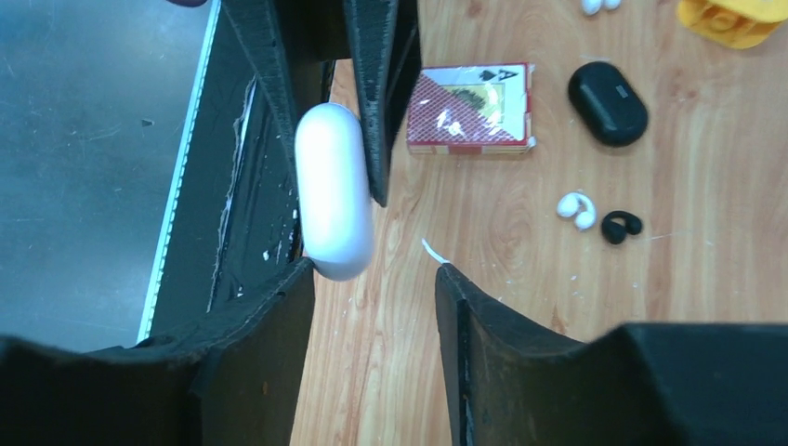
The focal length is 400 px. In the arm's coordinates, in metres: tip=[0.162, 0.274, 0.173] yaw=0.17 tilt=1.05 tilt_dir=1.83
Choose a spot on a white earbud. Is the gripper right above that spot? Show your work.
White earbud: at (572, 199)
Where the gripper would land: (374, 268)
Error right in the image ~ 0.112 m
Error up in the image ~ 0.054 m
Image right, in the arm's axes = (cos(yaw), sin(yaw)) = (cos(0.17), sin(0.17)) = (0.986, 0.169)
Image up, in the arm's axes = (-sin(yaw), cos(yaw)) = (-0.169, 0.986)
Move = error right * image right + error up * image up = 0.112 * (0.986, 0.169) + 0.054 * (-0.169, 0.986) = (0.101, 0.072) m
New position = tip + move = (0.162, 0.274) + (0.101, 0.072) = (0.263, 0.346) m
Length of the move = sqrt(0.101**2 + 0.072**2) = 0.124 m
Lined up (within 0.02 m)? 0.124 >= 0.02, so no
